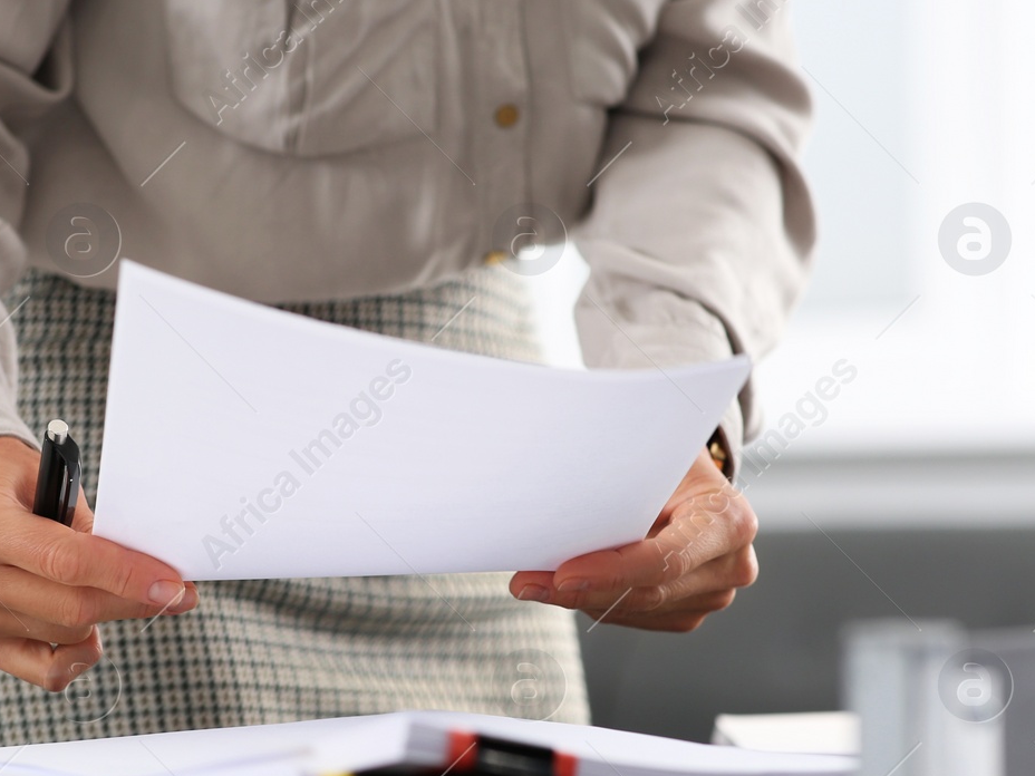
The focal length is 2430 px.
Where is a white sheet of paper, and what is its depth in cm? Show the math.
Position in the image: (374, 443)
Opposite edges: (106, 427), (689, 465)
Span in the image = sqrt((689 - 106)^2 + (465 - 427)^2) = 584 px
Physical span: about 26.0 cm
Depth = focal length * physical span / span in the image = 2430 * 26.0 / 584 = 108.2 cm
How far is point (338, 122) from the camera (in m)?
1.570
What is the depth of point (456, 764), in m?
0.913
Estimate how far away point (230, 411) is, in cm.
104.8
